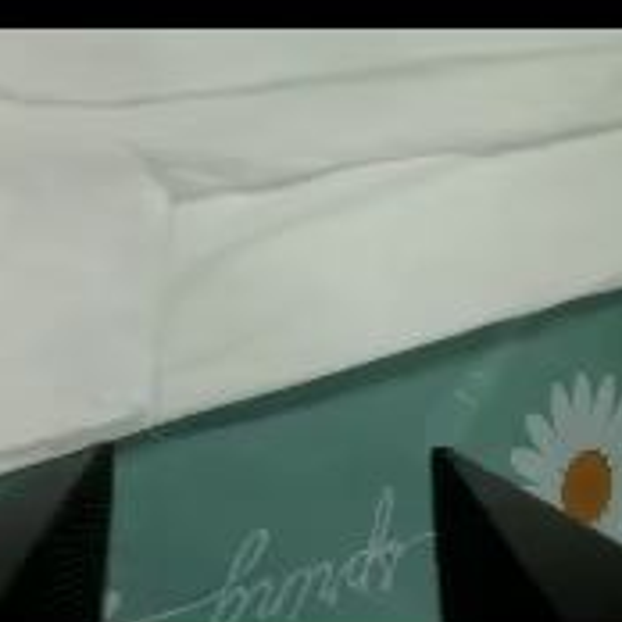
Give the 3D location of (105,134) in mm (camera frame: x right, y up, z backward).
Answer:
(-72, 62, -303)

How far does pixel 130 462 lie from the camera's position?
310 millimetres

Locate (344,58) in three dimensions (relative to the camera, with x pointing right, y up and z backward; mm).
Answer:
(14, 104, -358)

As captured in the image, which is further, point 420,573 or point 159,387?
point 420,573

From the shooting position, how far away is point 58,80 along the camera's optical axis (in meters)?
0.294

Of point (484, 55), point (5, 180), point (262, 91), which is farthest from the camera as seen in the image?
point (484, 55)

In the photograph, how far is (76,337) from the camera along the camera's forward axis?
29.9 cm

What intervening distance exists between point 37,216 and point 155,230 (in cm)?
4.3

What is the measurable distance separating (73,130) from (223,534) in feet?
0.528

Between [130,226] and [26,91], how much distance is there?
0.057 m

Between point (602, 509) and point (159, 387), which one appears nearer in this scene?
point (159, 387)

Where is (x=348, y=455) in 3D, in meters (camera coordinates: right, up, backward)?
(0.016, -0.062, -0.364)

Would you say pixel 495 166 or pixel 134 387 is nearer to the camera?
pixel 134 387

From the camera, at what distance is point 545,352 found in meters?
0.430

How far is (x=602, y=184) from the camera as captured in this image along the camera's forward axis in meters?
0.451

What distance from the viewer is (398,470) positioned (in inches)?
14.94

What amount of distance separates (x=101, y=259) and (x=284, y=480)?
0.381 feet

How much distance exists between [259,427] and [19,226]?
120 millimetres

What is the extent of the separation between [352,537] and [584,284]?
0.601ft

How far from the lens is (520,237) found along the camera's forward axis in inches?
16.50

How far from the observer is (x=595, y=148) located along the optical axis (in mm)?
447

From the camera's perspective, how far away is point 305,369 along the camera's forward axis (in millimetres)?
352

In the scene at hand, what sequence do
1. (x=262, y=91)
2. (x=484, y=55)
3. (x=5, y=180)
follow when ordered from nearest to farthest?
(x=5, y=180) < (x=262, y=91) < (x=484, y=55)
